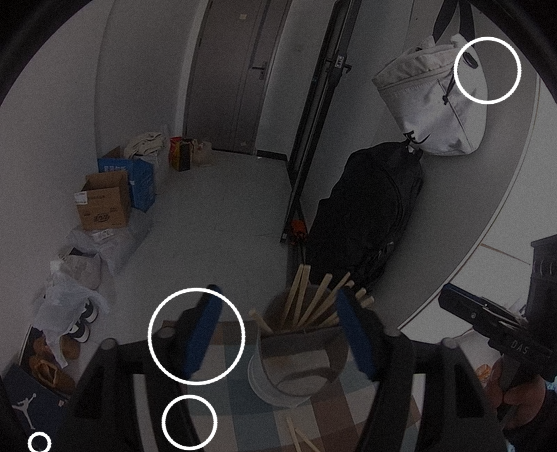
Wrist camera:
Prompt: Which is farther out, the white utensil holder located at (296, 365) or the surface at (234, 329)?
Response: surface at (234, 329)

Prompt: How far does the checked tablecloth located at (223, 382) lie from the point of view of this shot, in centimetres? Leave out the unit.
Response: 27.1

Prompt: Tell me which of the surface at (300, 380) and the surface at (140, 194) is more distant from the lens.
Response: surface at (140, 194)

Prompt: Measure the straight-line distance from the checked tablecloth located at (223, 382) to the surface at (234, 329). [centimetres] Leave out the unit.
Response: 10.3

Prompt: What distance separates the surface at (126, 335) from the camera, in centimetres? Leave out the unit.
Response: 60.4

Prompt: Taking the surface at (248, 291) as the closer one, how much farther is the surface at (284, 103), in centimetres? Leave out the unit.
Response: 104.5

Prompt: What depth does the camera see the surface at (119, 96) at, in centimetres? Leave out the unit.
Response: 82.0

